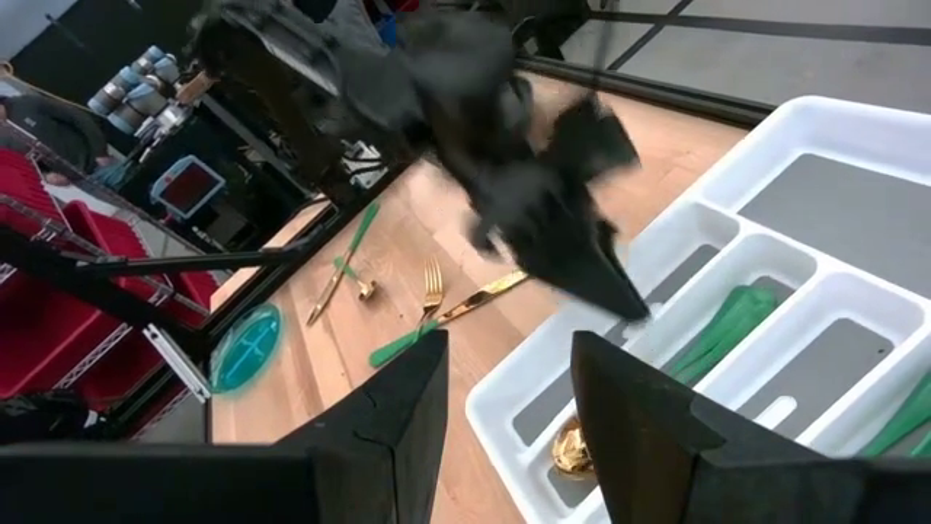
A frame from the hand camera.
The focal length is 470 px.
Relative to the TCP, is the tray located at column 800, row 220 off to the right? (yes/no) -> yes
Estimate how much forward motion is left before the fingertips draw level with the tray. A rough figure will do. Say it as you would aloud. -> twenty-six centimetres
